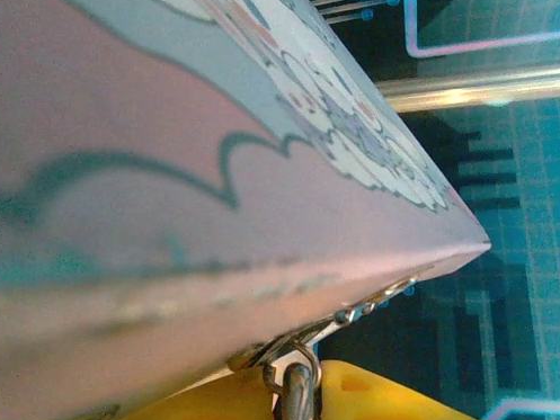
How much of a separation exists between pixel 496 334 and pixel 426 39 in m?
0.459

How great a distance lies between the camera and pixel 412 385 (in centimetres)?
60.5

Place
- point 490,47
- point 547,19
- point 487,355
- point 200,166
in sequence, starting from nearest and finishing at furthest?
point 200,166 < point 487,355 < point 547,19 < point 490,47

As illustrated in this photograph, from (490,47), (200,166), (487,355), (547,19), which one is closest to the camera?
(200,166)

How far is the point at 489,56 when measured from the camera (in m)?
0.710

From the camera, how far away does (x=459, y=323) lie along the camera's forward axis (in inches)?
24.44

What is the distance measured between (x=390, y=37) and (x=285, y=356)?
0.699 m

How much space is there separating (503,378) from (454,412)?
0.611m

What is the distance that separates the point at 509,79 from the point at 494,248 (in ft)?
0.964

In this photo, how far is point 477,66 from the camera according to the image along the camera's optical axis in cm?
73.3

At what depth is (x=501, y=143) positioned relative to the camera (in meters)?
0.713

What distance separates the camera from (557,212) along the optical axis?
0.645 m

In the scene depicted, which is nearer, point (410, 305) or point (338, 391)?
point (338, 391)

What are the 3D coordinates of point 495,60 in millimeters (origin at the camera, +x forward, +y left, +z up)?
(714, -353, 245)

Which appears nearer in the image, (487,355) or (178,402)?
(178,402)

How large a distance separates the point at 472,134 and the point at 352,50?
247 mm

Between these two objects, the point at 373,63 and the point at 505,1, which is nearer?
the point at 505,1

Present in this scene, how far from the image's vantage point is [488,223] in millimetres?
668

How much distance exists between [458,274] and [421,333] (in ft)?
0.348

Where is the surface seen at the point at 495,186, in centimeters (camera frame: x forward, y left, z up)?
(68.9, -34.3, 3.8)

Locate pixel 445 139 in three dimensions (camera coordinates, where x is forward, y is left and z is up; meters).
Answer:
(0.745, -0.283, 0.121)

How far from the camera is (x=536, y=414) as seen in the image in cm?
54.7

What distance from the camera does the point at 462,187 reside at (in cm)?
70.4
